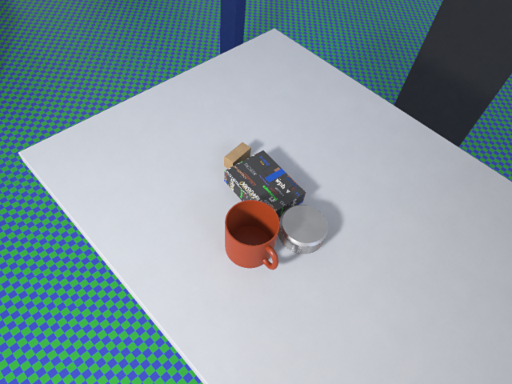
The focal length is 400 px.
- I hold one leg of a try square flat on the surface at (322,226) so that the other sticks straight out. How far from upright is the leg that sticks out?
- 2 deg
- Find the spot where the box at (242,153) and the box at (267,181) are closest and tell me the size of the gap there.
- 0.9 cm
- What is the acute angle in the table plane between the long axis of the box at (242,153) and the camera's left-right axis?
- 51 deg
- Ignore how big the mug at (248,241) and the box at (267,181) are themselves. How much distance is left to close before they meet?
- 0.7 cm
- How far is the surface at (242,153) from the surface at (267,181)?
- 8.5 cm
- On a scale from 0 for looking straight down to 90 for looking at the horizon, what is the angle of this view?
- 37 deg
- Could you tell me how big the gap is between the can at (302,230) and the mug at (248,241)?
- 1.2 cm
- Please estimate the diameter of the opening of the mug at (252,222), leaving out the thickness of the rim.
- 8.2 cm
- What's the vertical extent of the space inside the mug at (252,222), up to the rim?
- 7.6 cm
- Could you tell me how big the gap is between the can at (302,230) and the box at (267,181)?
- 0.7 cm
